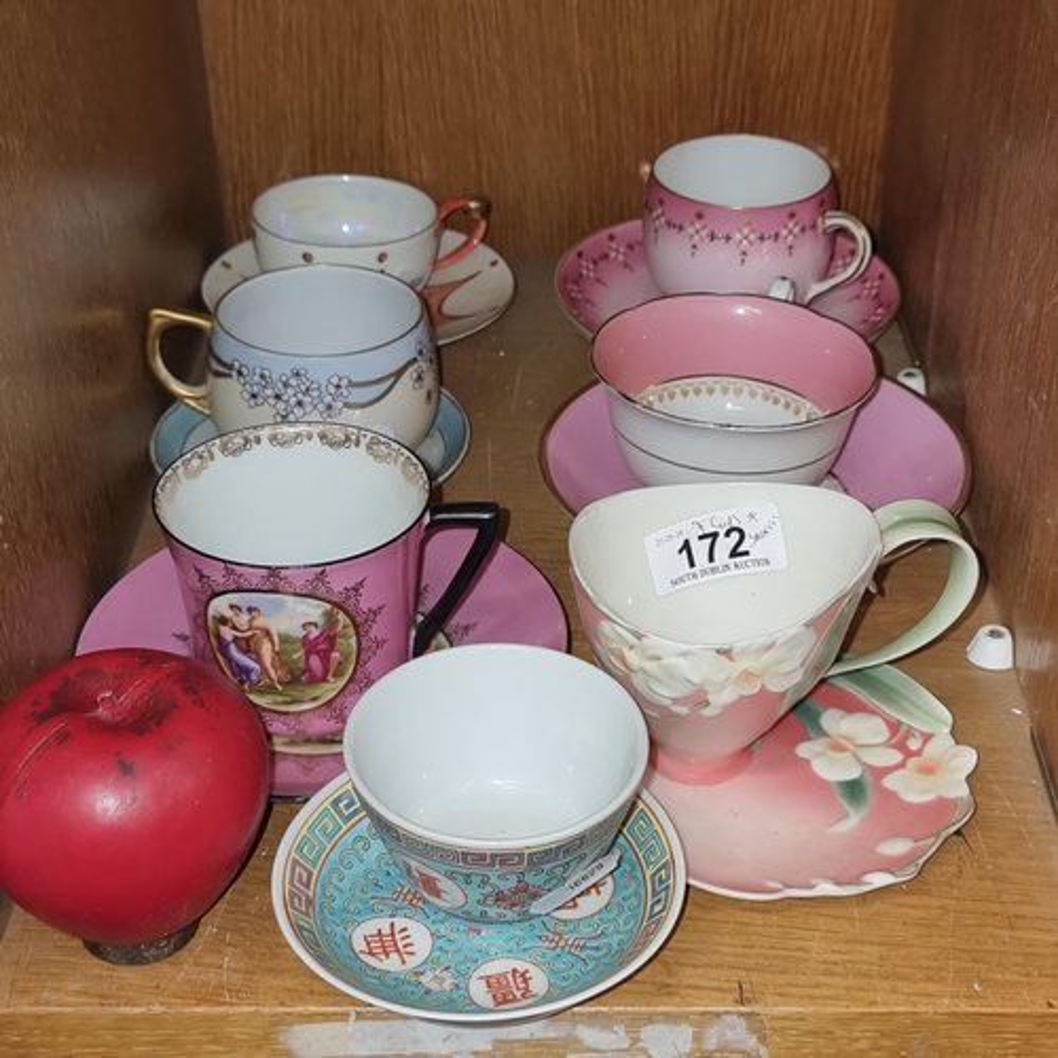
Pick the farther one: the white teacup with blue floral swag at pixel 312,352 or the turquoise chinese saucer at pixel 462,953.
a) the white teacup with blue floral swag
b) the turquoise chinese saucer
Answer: a) the white teacup with blue floral swag
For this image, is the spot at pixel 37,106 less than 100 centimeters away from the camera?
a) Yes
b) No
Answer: a) Yes
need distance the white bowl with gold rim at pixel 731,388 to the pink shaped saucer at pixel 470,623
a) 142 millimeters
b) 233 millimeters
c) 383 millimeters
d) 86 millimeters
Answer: a) 142 millimeters
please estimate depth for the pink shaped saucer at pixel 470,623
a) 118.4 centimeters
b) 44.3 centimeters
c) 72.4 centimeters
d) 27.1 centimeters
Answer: c) 72.4 centimeters
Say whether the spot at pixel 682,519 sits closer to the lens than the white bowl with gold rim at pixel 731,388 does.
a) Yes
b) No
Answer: a) Yes
